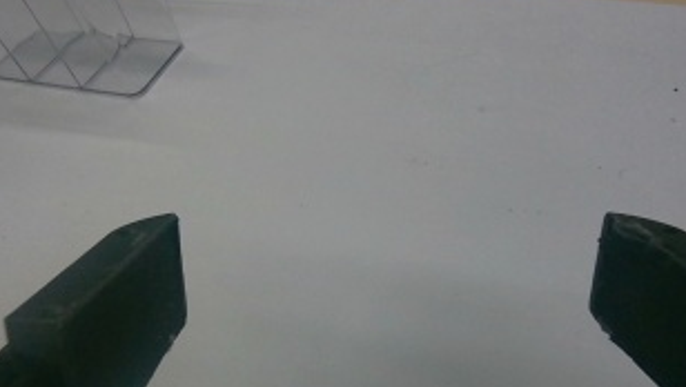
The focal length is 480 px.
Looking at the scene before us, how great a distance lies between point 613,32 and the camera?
29.0cm

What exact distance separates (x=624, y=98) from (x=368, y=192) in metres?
0.147

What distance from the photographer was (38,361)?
6.0cm

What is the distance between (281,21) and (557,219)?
0.734 ft

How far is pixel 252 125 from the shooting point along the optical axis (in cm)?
26.9

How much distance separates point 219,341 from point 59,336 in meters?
0.136

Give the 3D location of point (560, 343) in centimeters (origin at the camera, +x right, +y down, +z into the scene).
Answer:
(8.0, 5.6, 17.6)

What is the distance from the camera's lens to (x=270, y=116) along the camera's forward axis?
0.272m

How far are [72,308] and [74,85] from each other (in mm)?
286

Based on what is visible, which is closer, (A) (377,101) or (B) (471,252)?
(B) (471,252)

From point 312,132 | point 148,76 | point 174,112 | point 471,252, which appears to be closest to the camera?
point 471,252

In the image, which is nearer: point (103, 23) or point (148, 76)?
point (103, 23)

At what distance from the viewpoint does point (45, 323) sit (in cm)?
6.0

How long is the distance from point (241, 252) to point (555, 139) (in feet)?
0.533

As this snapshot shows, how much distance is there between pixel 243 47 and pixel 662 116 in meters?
0.244

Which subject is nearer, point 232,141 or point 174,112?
point 232,141

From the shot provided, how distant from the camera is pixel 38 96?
30.6cm

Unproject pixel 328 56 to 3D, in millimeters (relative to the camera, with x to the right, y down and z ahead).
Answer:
(-9, -85, 303)

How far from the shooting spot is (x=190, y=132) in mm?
270

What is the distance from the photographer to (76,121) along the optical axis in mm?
287

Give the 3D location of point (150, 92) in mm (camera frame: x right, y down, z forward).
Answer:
(-119, -62, 298)

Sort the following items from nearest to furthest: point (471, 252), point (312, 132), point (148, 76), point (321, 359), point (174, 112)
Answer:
point (321, 359)
point (471, 252)
point (312, 132)
point (174, 112)
point (148, 76)

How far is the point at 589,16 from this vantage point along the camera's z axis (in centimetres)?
30.2
